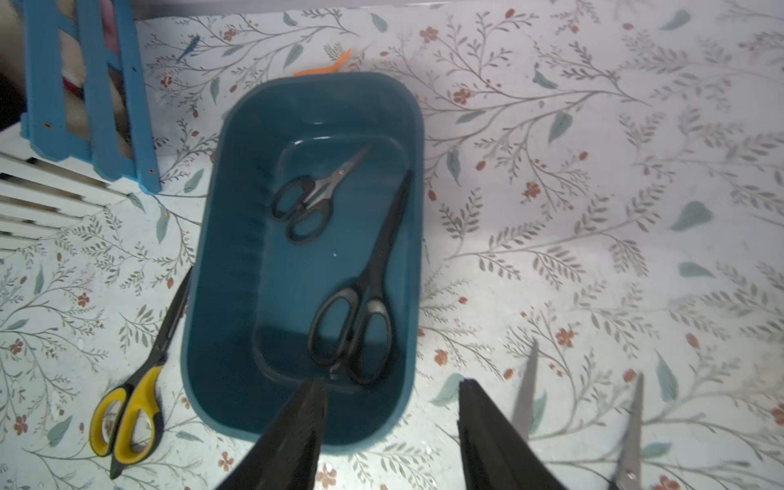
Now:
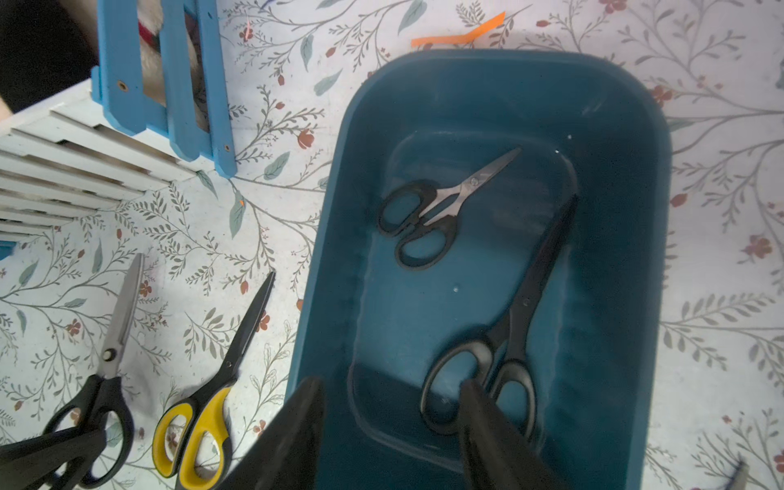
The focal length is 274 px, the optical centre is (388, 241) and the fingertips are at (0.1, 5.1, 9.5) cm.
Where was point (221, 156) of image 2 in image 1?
[145, 177]
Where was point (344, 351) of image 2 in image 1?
[247, 317]
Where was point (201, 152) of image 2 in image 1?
[123, 175]
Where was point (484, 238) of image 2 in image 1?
[353, 212]
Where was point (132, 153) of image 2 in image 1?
[66, 182]
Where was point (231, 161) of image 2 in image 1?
[155, 182]
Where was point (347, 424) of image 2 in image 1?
[253, 375]
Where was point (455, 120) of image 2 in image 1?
[325, 128]
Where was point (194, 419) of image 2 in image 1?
[127, 400]
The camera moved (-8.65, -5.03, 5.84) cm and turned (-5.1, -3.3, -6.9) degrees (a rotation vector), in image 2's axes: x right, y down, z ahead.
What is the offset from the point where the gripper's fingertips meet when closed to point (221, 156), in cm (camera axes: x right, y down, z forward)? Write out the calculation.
In image 1: (145, 177)
Lens distortion: small
With the camera's turn undone = (145, 177) rotated by (5.1, 3.3, 6.9) degrees = (176, 127)
Parallax in x = 176 - 221 = -45 px
Pixels from centre = 176 - 388 = -212 px
Depth = (focal length · move right - pixels from centre · move ahead) / parallax = (274 · (-8.65) - (-212) · 5.84) / (-45) = (-2370.1 - (-1238.08)) / (-45) = -1132.02 / (-45) = 25.2 cm
Right of the camera ≈ -15.3 cm
Down from the camera ≈ -7.2 cm
From the fingertips = (right, down, depth) - fingertips = (-15.3, -7.2, 25.2) - (0.1, 5.1, 9.5) = (-15.4, -12.3, 15.7) cm
If I closed now, would that point be between the fingertips? no
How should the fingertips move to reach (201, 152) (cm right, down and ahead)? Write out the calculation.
In image 1: (123, 175)
Lens distortion: small
With the camera's turn undone = (123, 175) rotated by (5.1, 3.3, 6.9) degrees = (156, 123)
Parallax in x = 156 - 201 = -45 px
Pixels from centre = 156 - 388 = -232 px
Depth = (focal length · move right - pixels from centre · move ahead) / parallax = (274 · (-8.65) - (-232) · 5.84) / (-45) = (-2370.1 - (-1354.88)) / (-45) = -1015.22 / (-45) = 22.6 cm
Right of the camera ≈ -15.4 cm
Down from the camera ≈ -6.8 cm
From the fingertips = (right, down, depth) - fingertips = (-15.4, -6.8, 22.6) - (0.1, 5.1, 9.5) = (-15.5, -11.9, 13.1) cm
If I closed now, would that point be between the fingertips? no
